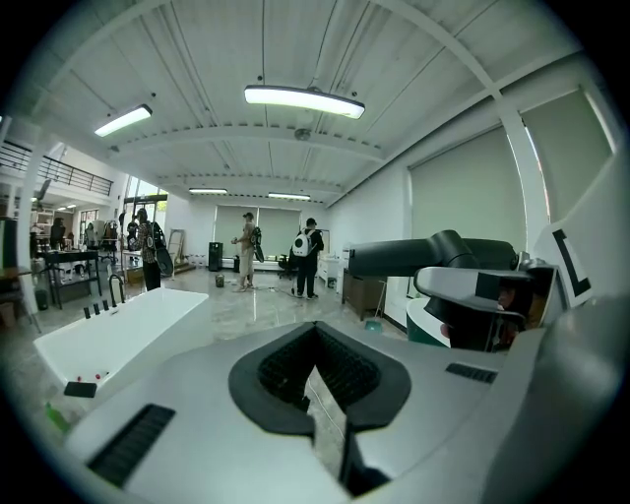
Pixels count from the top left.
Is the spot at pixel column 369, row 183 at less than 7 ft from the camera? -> no
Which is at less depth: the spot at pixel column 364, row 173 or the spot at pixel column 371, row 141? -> the spot at pixel column 371, row 141
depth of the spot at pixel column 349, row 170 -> roughly 10.3 ft
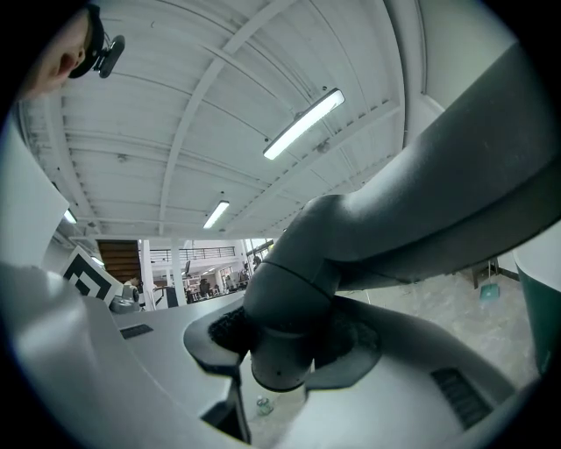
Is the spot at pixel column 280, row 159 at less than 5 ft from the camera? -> no
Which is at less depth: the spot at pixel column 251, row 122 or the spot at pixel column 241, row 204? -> the spot at pixel column 251, row 122
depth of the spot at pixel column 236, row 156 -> roughly 6.1 ft
